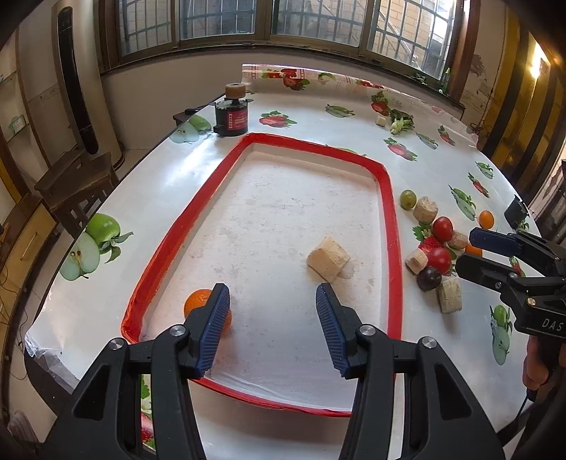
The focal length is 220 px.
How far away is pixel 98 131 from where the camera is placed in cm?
119.4

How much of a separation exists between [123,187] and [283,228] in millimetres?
209

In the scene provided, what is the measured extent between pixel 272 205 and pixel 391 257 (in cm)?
14.1

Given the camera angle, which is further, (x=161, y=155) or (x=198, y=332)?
(x=161, y=155)

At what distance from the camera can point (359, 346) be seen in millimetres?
71

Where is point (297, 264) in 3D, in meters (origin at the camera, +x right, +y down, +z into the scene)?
(0.024, 0.030, 0.201)

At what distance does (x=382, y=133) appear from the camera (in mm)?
419

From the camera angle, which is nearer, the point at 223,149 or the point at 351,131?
the point at 223,149

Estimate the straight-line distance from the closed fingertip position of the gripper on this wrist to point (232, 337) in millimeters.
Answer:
62

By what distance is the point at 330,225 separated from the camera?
9.16 inches

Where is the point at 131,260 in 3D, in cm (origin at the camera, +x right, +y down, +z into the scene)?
(-14.2, 2.9, 18.8)

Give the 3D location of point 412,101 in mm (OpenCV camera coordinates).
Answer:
(436, -406, 481)

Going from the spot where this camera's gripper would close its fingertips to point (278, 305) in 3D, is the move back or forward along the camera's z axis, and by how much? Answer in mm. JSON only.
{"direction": "forward", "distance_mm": 44}

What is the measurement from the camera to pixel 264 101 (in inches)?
18.72

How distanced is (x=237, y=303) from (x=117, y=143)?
205.5 centimetres

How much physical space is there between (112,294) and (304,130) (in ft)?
1.304

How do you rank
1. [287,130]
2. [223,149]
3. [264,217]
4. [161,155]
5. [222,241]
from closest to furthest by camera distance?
[222,241]
[264,217]
[161,155]
[223,149]
[287,130]

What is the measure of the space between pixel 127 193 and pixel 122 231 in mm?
55

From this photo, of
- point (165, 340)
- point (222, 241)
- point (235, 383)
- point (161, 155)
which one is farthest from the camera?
point (161, 155)

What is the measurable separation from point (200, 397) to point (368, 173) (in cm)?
32.7

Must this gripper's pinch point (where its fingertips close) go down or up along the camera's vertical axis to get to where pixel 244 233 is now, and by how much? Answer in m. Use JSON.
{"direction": "up", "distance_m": 0.034}

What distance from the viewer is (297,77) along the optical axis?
44.9 cm

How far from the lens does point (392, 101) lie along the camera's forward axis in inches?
19.87

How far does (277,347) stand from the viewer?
0.153 meters

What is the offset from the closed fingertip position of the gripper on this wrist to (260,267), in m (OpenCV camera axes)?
(-0.010, -0.003, 0.065)

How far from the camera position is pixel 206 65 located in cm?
107.3

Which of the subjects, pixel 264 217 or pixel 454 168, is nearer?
pixel 264 217
